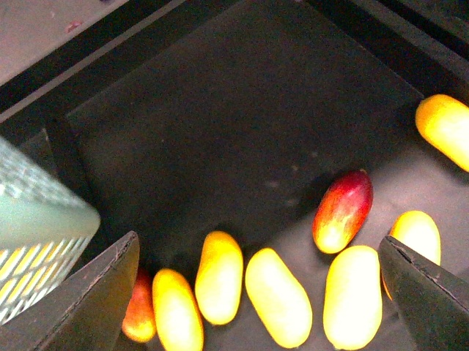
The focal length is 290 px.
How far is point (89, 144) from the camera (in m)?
0.59
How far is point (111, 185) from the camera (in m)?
0.54
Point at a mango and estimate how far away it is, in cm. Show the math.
Location: (343, 210)
Endpoints: (322, 251), (363, 170)
Apparent size = sqrt((363 - 322)^2 + (251 - 170)^2) = 91 px
Real size ≈ 12.4 cm
Depth = focal length * real size / apparent size = 290 * 12.4 / 91 = 39.5 cm
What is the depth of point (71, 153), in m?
0.58
